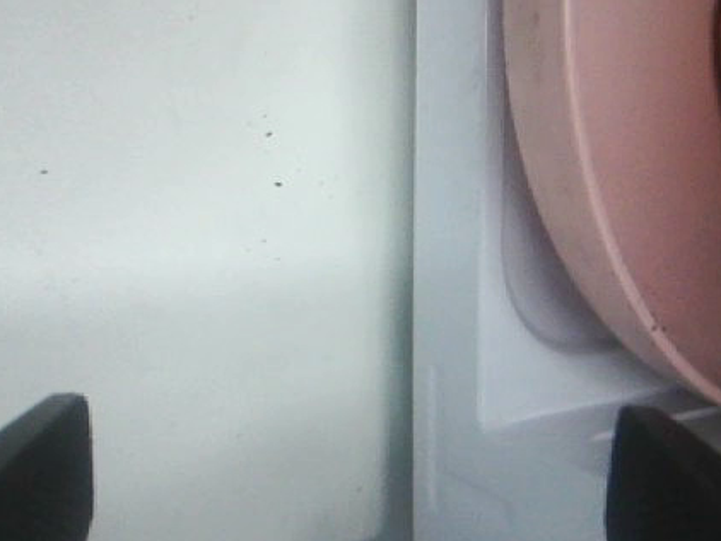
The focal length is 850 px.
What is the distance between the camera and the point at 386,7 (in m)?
0.238

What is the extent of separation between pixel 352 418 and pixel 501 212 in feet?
0.243

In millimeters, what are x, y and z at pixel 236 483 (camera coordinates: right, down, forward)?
(-32, 55, 225)

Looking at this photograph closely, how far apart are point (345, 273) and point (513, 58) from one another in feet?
0.261

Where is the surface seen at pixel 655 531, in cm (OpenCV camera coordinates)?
(3.7, 3.3, 11.0)

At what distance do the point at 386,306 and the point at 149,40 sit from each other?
9.9 cm

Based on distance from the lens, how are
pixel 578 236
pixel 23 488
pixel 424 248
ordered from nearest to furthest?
pixel 23 488, pixel 578 236, pixel 424 248

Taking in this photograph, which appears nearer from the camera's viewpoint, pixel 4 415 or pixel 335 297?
pixel 4 415

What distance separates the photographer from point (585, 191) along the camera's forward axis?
0.573 feet

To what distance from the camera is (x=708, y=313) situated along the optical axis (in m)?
0.232

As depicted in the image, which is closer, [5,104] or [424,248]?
[5,104]

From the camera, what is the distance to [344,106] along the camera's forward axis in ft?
0.768

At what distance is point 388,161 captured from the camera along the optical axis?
245 mm

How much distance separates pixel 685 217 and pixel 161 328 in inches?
5.61

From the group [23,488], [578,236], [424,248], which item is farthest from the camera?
[424,248]

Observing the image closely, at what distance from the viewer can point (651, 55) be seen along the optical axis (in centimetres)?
22.2

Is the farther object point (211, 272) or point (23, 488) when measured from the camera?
point (211, 272)

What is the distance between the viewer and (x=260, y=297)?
8.82 inches

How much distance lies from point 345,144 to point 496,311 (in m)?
0.063

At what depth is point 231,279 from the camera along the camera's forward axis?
0.219 m

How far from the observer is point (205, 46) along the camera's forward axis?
0.209 metres

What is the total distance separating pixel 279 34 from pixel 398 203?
60mm

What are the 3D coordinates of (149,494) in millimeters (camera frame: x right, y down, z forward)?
(-51, 54, 212)
